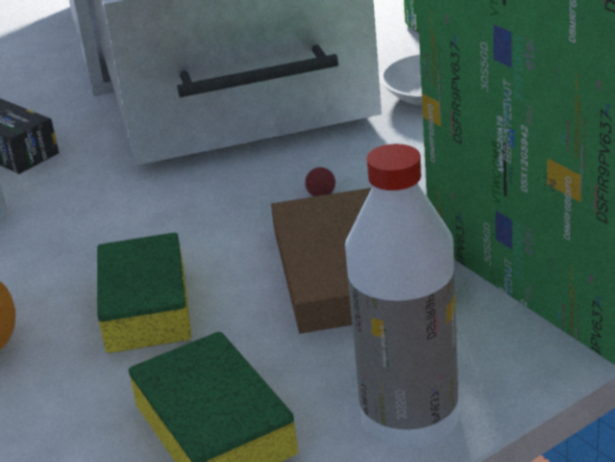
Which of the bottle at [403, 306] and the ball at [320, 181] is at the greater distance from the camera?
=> the ball
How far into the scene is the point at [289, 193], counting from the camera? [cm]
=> about 102 centimeters
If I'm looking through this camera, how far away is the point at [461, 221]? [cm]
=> about 88 centimeters
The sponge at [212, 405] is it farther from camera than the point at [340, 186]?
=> no
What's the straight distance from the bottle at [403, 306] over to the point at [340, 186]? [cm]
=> about 34 centimeters
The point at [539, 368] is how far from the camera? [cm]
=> about 80 centimeters
